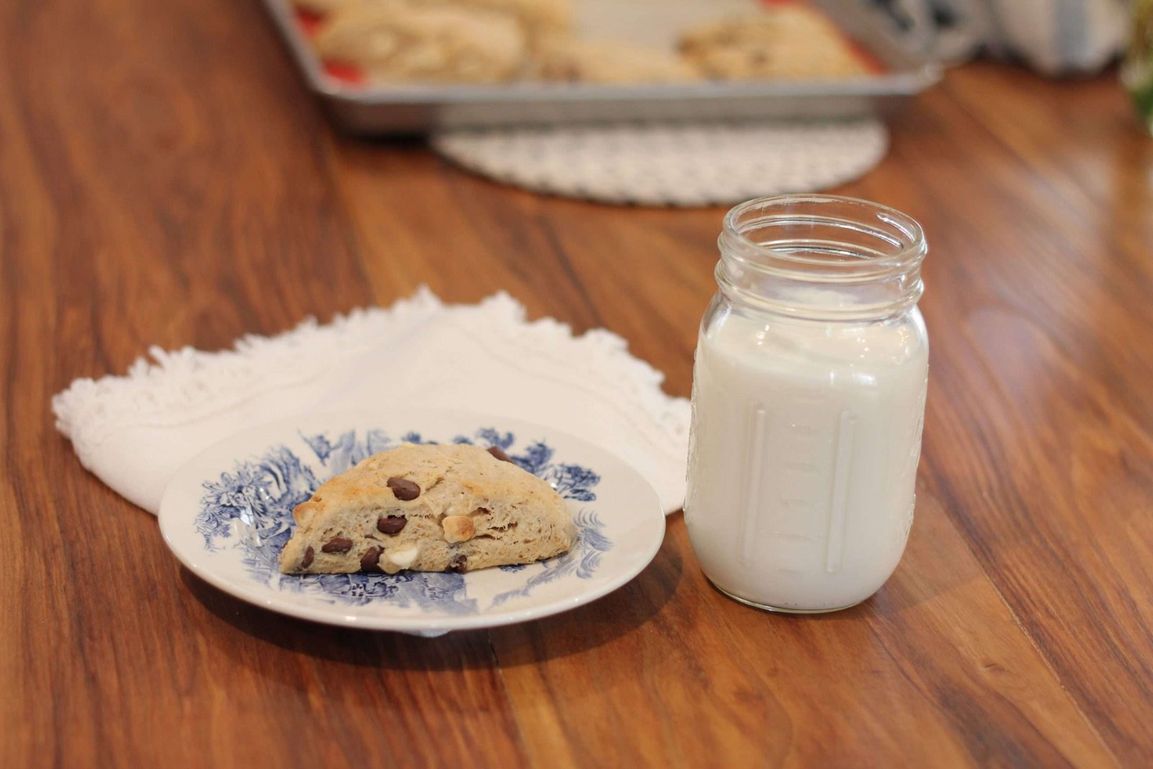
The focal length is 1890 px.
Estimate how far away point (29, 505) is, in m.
0.703
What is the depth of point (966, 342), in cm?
89.3
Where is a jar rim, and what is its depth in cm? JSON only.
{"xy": [868, 207], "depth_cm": 66.1}
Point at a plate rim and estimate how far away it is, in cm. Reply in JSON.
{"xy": [399, 623], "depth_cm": 59.1}
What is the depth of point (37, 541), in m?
0.679
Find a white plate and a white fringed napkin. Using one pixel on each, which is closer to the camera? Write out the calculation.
White plate: pixel (426, 603), depth ≈ 61.5 cm
White fringed napkin: pixel (370, 380), depth ≈ 77.9 cm
Compare the depths: 61.5 < 77.9
Closer to the camera: white plate
